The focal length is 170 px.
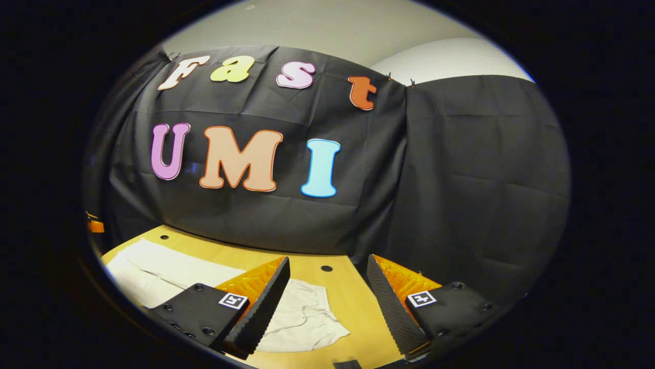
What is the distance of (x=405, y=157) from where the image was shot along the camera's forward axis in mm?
970

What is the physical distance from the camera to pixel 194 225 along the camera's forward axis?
641 millimetres

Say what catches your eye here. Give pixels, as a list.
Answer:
- trousers (169, 274)

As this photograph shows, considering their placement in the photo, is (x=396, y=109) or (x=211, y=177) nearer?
(x=211, y=177)

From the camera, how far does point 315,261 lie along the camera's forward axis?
0.742m

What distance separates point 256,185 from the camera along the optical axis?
0.706m

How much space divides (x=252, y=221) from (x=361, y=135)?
2.559 feet

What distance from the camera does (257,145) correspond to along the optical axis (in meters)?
0.679

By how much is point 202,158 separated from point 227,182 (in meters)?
0.186

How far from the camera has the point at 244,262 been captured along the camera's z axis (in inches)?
23.34

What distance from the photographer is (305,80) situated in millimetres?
733

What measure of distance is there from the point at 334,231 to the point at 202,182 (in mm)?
738

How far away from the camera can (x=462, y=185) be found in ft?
1.932

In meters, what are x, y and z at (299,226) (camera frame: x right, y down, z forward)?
(-0.143, 0.213, 0.790)

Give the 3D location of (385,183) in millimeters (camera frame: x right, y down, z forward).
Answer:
(338, -32, 934)

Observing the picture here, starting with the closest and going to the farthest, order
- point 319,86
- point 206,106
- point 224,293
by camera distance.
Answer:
point 224,293, point 206,106, point 319,86

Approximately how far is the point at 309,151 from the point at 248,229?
537 mm

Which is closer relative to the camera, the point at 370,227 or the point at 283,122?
the point at 283,122
